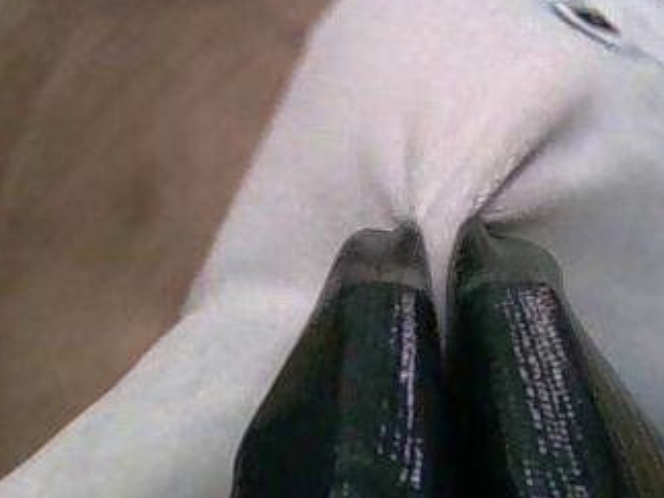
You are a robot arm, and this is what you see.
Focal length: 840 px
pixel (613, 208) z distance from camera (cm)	10.8
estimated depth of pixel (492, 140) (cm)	10.6
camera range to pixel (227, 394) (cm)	10.3
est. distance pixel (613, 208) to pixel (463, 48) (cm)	3.6
